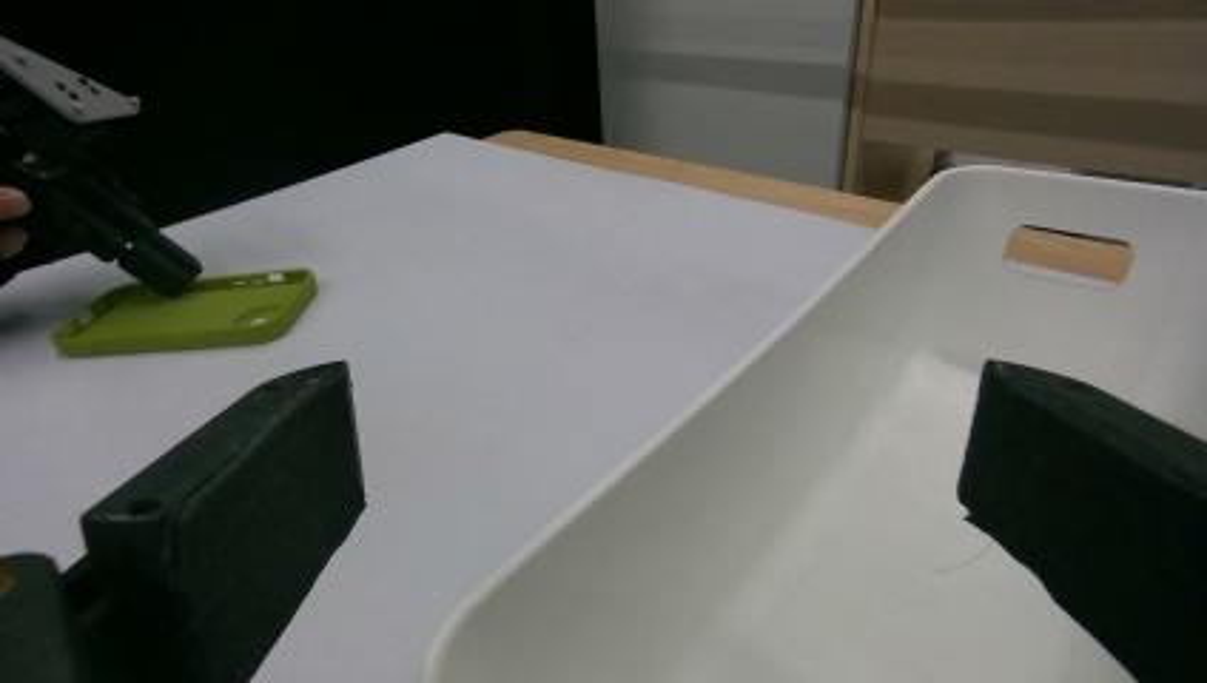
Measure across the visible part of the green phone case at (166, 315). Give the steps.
Actual span ≈ 16.2 cm
Edges: (62, 325), (308, 303)
Span in pixels = √((308 - 62)² + (325 - 303)²) = 247 px
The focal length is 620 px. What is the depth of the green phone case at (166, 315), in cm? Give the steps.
Distance = focal length × actual span / span in pixels = 620 × 16.2 / 247 = 40.7 cm
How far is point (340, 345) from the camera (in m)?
0.365
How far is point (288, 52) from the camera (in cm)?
105.0
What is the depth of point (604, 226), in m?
0.468
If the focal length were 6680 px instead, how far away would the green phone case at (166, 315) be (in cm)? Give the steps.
Distance = focal length × actual span / span in pixels = 6680 × 16.2 / 247 = 438.1 cm
